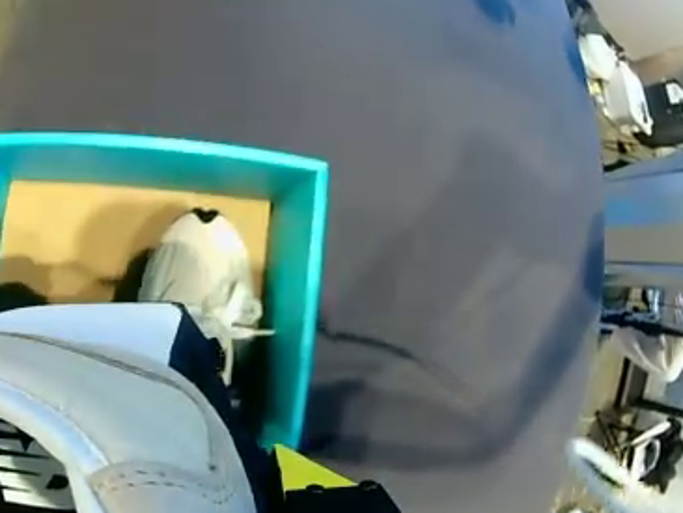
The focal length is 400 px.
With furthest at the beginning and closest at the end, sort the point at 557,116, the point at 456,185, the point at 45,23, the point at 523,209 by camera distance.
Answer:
1. the point at 557,116
2. the point at 523,209
3. the point at 456,185
4. the point at 45,23

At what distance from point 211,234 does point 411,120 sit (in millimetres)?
301

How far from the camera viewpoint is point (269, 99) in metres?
0.407

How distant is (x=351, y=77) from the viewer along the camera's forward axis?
1.470 feet

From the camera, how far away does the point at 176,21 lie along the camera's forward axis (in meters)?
0.368

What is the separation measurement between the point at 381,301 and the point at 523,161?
0.333 metres

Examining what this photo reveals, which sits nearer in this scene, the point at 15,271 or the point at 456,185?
the point at 15,271

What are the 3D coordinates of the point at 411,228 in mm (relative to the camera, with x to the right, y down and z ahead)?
(85, -34, 469)

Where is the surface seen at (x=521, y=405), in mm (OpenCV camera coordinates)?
(301, 222, 554)

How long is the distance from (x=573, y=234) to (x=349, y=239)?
1.450 feet

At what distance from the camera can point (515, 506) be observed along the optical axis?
22.51 inches

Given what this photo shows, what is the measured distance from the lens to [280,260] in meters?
0.338

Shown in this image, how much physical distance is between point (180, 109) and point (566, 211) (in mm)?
606

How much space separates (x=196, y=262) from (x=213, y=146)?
101 mm

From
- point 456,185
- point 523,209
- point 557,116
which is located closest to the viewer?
point 456,185

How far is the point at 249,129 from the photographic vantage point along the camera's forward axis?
39.7 cm

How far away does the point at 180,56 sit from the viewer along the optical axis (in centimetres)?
37.0

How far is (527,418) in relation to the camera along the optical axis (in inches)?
22.15

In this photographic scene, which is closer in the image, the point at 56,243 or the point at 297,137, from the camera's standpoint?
the point at 56,243

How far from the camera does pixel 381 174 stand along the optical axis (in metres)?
0.456

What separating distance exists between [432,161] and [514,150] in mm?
172

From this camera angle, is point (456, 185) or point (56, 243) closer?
point (56, 243)

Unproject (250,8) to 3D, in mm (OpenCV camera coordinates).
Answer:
(-88, -304, 403)
